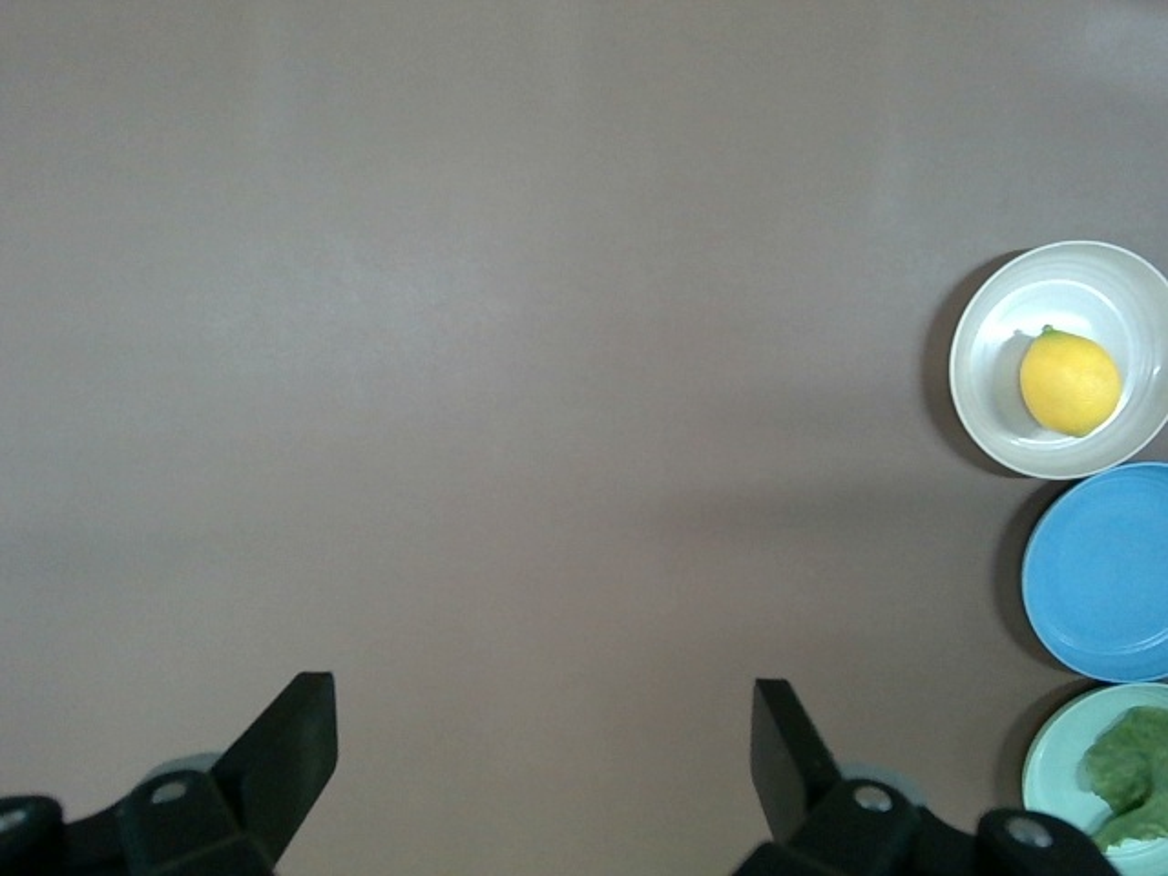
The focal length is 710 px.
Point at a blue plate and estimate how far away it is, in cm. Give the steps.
Pixel: (1097, 552)
Edges: (1095, 475), (1095, 677)
Size in pixels = 677 - 475 = 202 px
Actual size: about 18.5 cm
Distance from the camera = focal length * actual size / size in pixels = 710 * 18.5 / 202 = 65.0 cm
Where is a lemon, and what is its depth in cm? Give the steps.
Pixel: (1068, 375)
Edges: (1054, 430), (1084, 338)
Size in pixels = sqrt((1084 - 1054)^2 + (430 - 338)^2) = 97 px
Actual size: about 7.5 cm
Distance from the camera = focal length * actual size / size in pixels = 710 * 7.5 / 97 = 54.9 cm
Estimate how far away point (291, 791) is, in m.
0.133
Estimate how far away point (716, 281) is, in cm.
60.3
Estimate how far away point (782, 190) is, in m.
0.593
